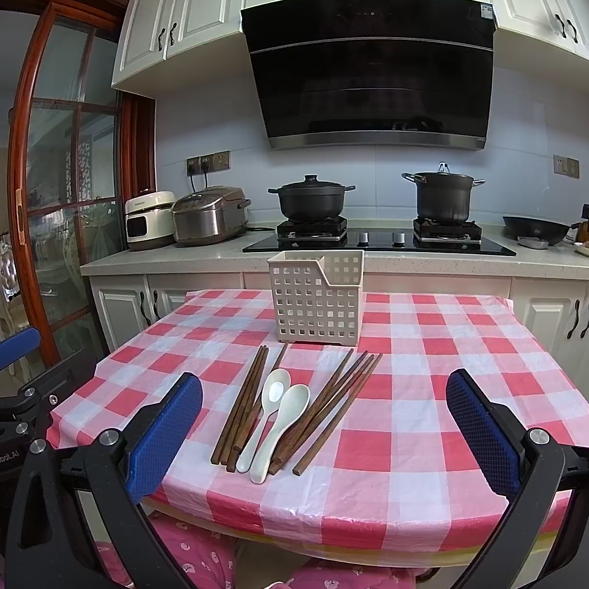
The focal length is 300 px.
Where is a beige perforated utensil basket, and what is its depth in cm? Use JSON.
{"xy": [316, 286], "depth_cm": 46.3}
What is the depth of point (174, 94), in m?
1.186
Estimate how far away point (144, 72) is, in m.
0.856
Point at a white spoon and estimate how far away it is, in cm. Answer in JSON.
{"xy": [294, 400], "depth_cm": 34.2}
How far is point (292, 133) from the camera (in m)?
1.076
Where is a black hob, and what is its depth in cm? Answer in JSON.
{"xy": [366, 238], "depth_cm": 81.1}
